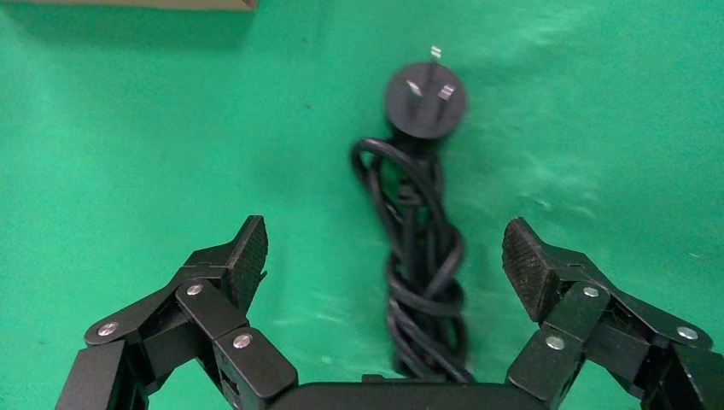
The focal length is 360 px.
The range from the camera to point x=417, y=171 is 15.8 centimeters.
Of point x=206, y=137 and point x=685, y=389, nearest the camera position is point x=685, y=389.
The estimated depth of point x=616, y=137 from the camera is 16.7 centimeters.
